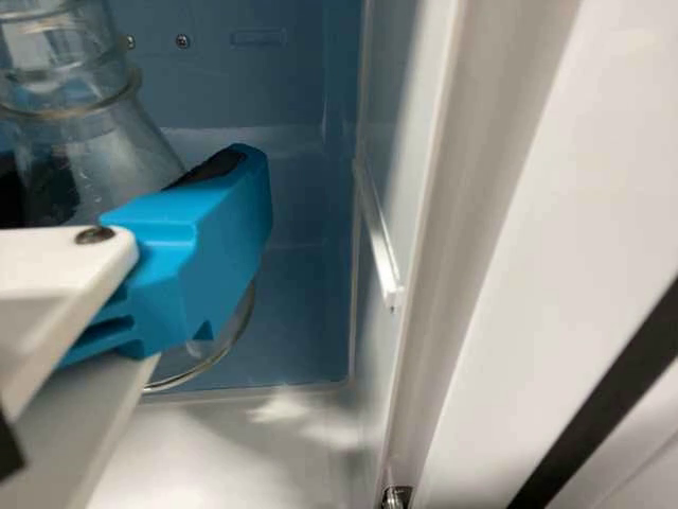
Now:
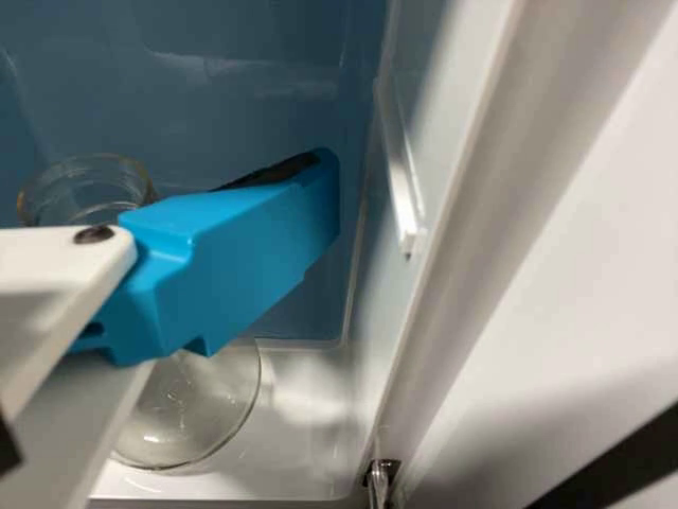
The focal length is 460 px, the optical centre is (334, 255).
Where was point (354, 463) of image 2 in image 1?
[370, 494]
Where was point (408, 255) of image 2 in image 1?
[391, 308]
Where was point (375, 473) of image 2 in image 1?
[390, 501]
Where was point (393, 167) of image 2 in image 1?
[374, 235]
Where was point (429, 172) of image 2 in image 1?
[399, 245]
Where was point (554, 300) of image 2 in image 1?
[500, 340]
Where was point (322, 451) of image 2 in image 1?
[341, 485]
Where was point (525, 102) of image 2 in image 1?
[456, 202]
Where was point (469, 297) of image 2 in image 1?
[443, 339]
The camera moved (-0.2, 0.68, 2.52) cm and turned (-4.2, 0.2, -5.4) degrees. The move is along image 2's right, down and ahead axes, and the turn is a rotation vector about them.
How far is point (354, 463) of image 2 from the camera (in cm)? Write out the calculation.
Same point in image 1: (370, 494)
Lens distortion: small
Corrected for the turn = (370, 494) rotated by (4.2, -0.2, 5.4) degrees = (347, 455)
Disparity in y = 455 − 463 = -8 px, too small to triangulate
Estimated depth ≈ 19.8 cm
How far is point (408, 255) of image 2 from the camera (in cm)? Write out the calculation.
Same point in image 1: (391, 308)
Lens distortion: small
Corrected for the turn = (391, 308) rotated by (4.2, -0.2, 5.4) degrees = (385, 279)
Disparity in y = 279 − 255 = 24 px
Pixels from centre = 279 − 255 = 24 px
Depth = (focal length × move down − pixels from centre × move ahead) / disparity = (460 × 0.68 − 24 × 2.52) / 24 = (312.8 − 60.48) / 24 = 252.32 / 24 = 10.5 cm
